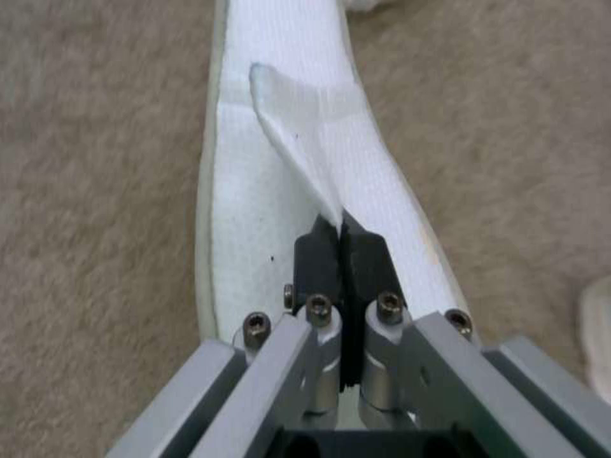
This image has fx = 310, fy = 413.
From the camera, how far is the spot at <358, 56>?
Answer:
25.6 cm
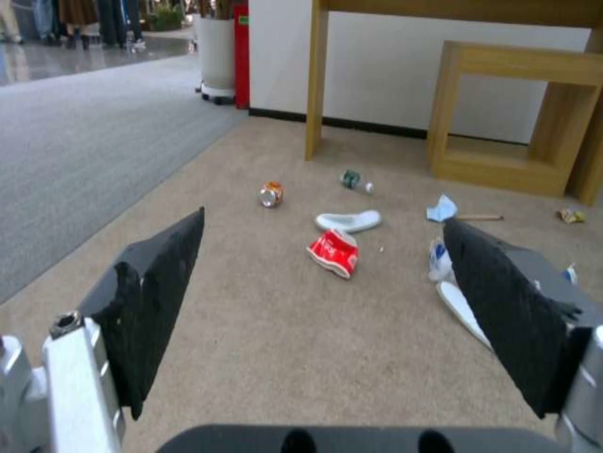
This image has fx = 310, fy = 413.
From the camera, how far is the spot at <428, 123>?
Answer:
206.9 cm
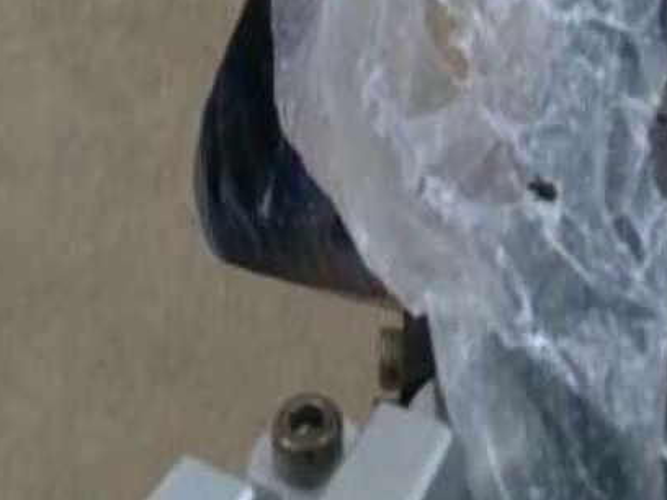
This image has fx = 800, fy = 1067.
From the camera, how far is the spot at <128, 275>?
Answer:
48.7 cm
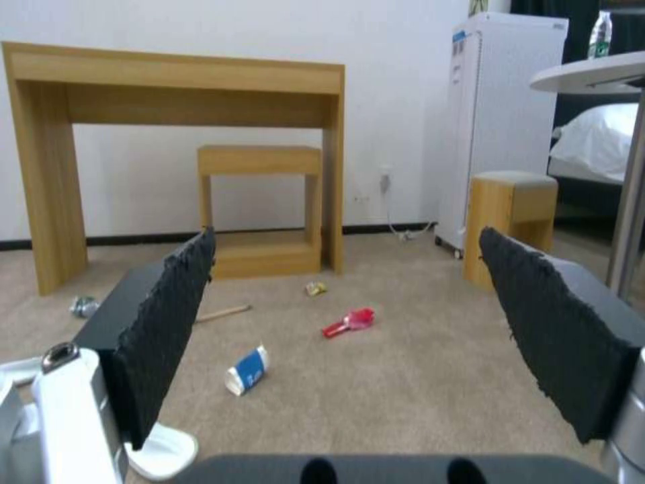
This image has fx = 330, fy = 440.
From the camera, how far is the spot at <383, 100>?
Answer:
226.4 cm
